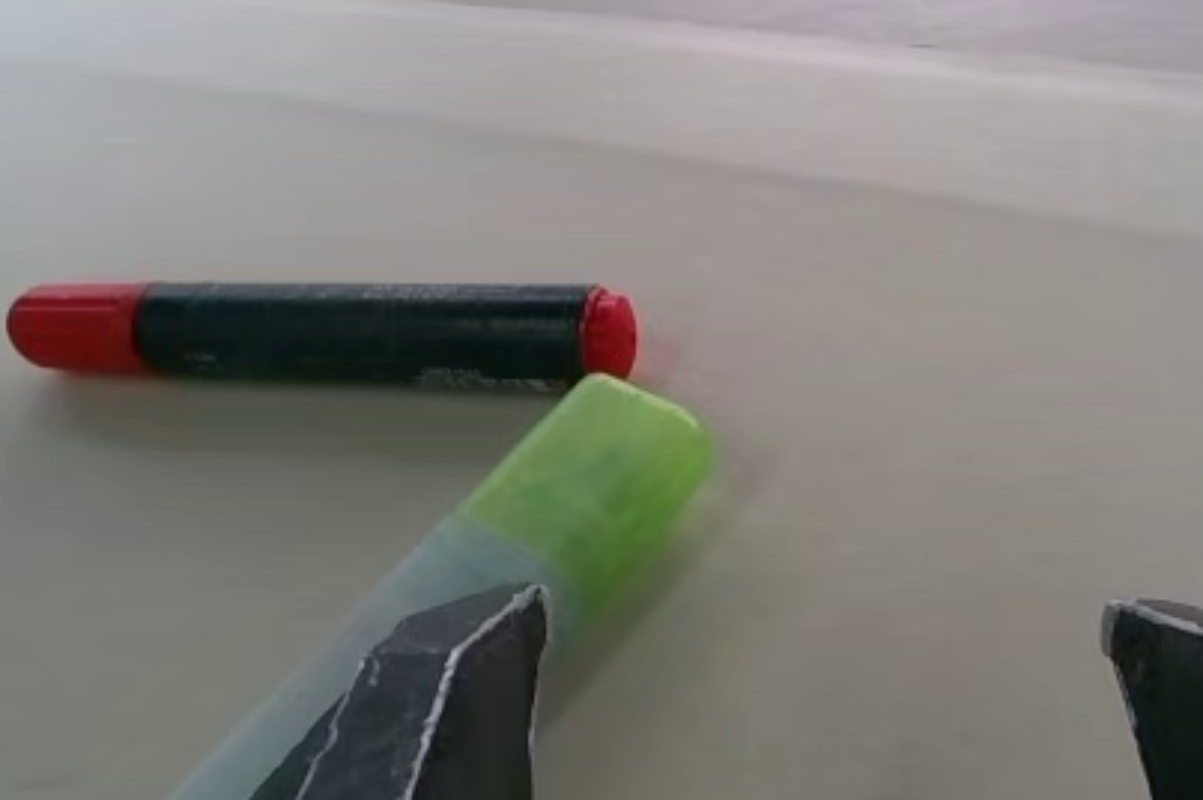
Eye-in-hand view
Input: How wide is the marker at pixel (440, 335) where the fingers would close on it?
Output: 1.5 cm.
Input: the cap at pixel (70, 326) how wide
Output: 1.4 cm.
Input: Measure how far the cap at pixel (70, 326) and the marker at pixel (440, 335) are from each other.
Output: 6.6 cm.
